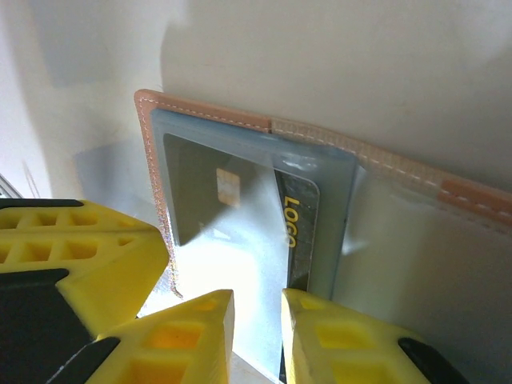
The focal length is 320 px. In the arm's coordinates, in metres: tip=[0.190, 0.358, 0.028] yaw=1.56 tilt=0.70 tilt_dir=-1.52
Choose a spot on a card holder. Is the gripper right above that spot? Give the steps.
Card holder: at (424, 266)
Where the gripper would land: (266, 297)
Offset right in the picture ≈ 0.036 m
Offset up in the picture ≈ 0.029 m
Picture right, in the arm's axes = (cos(yaw), sin(yaw)) = (cos(1.56), sin(1.56)) = (0.011, 1.000)
Picture up, in the arm's axes = (-sin(yaw), cos(yaw)) = (-1.000, 0.011)
Move = offset right · picture right + offset up · picture up = 0.036 · (0.011, 1.000) + 0.029 · (-1.000, 0.011) = (-0.029, 0.036) m
New position = tip + move = (0.190, 0.358) + (-0.029, 0.036) = (0.161, 0.394) m
Distance to move = √((-0.029)² + 0.036²) = 0.046 m
Lined up (within 0.02 m)? 0.046 ≥ 0.02, so no
